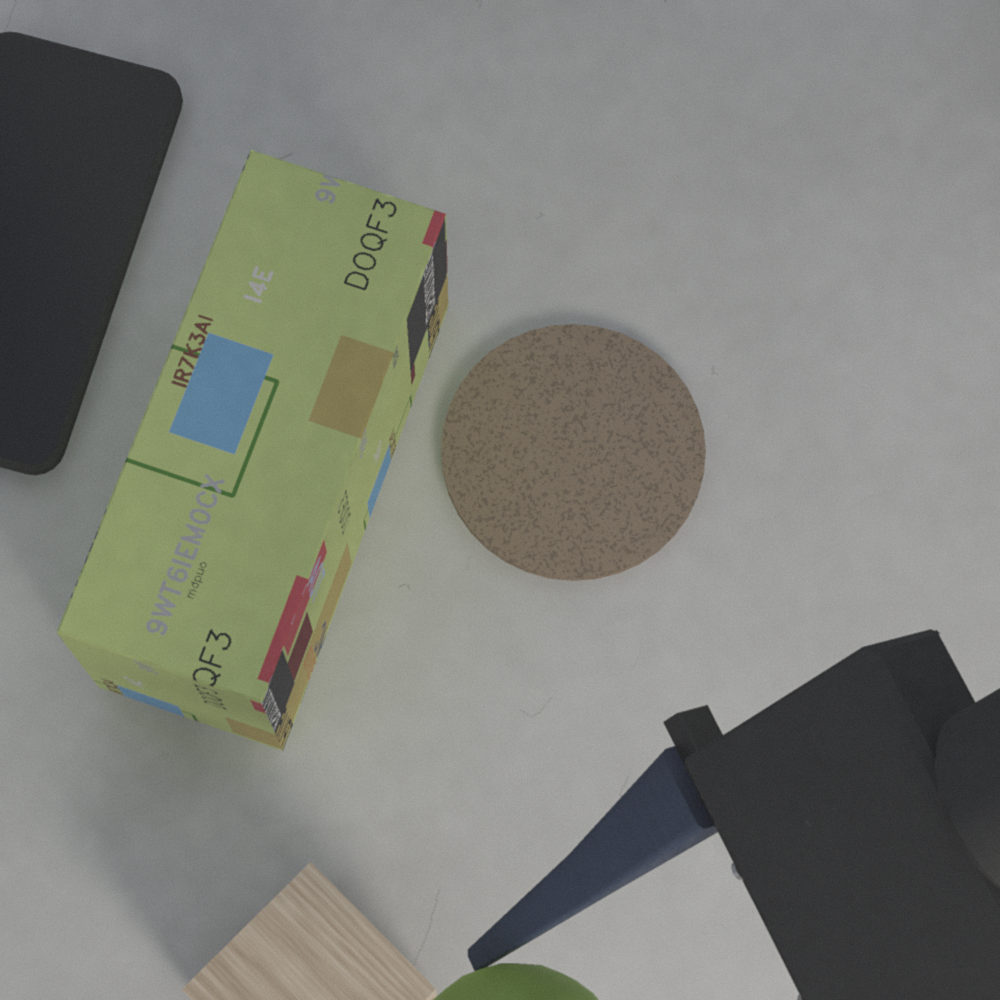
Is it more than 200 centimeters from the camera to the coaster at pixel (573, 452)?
No
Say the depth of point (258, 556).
73.5 centimeters or so.
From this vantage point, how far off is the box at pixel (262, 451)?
Roughly 74.4 centimeters from the viewpoint.
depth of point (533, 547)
About 82.3 centimeters.
